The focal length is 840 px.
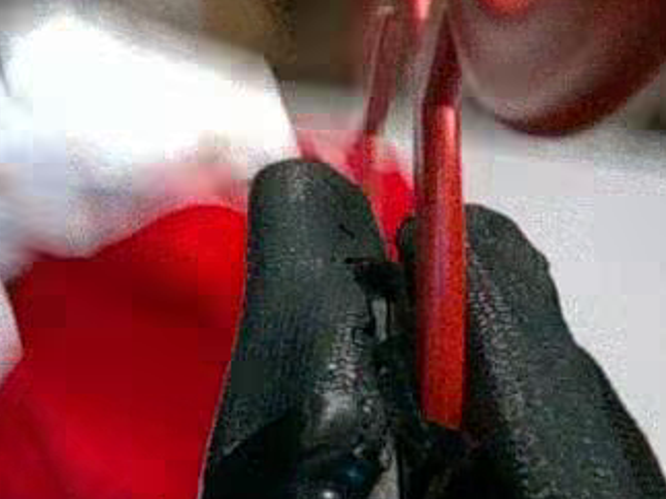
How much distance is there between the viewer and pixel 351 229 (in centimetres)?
7.9

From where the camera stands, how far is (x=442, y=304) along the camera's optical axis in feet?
0.22

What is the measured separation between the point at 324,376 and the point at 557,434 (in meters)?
0.02

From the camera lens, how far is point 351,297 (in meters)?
0.07

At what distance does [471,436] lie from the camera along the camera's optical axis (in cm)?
6.3

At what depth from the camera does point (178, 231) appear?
299 millimetres

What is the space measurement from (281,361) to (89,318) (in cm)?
24.0

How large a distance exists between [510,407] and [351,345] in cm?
1.2

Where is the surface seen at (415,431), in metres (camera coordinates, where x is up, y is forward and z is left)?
(-0.013, 0.062, -0.006)

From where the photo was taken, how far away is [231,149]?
0.33 meters

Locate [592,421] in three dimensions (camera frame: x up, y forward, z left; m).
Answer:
(-0.012, 0.062, -0.019)

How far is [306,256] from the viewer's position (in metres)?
0.07

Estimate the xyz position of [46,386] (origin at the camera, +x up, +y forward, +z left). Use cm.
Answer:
(-4.5, 28.3, 9.5)

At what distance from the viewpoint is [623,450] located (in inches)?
2.46

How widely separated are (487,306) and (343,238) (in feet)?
0.05

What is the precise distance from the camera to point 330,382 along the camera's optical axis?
0.06 m
